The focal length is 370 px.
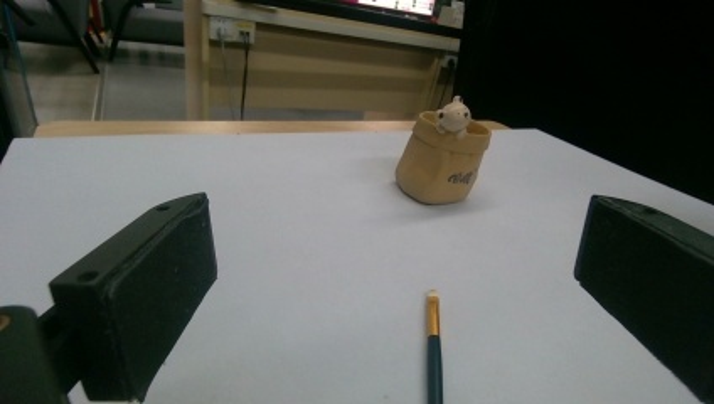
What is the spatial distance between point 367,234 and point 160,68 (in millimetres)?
3586

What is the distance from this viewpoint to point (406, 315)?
0.235 m

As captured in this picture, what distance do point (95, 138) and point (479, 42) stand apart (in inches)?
58.50

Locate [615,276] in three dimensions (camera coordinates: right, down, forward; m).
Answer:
(0.060, 0.017, 0.085)

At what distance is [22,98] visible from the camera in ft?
4.722

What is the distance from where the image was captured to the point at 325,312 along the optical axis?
224 mm

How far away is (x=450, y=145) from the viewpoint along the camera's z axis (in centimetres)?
34.0

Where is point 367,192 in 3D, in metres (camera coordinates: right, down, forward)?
(0.011, -0.010, 0.372)

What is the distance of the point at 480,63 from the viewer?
1.482 meters

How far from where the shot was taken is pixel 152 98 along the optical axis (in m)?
2.526

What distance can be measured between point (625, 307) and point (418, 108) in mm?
2052

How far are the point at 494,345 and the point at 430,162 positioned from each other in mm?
179

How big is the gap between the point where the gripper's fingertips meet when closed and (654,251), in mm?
64

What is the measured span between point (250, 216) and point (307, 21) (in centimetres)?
144.2

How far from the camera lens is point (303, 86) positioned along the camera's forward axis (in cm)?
169.7

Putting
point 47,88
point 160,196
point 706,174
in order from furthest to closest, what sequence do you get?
point 47,88 > point 706,174 > point 160,196

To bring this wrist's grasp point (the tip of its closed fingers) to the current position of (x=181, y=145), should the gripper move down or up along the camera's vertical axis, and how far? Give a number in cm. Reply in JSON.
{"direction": "up", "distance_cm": 6.2}

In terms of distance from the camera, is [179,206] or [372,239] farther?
[372,239]

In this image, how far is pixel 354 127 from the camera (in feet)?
1.971

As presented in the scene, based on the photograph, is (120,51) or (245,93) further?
(120,51)

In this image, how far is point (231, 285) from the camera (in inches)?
9.01

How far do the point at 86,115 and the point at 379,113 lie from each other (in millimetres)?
1701

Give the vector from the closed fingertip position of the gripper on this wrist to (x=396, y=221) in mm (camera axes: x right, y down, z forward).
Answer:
(26, 16, 223)

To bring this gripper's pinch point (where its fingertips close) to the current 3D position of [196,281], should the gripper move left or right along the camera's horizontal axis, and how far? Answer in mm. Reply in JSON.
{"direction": "left", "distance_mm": 47}

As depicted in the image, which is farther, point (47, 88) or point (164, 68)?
point (164, 68)

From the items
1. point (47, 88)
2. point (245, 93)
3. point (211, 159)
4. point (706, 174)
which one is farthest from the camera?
point (47, 88)

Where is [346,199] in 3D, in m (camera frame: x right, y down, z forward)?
(-0.011, -0.003, 0.353)
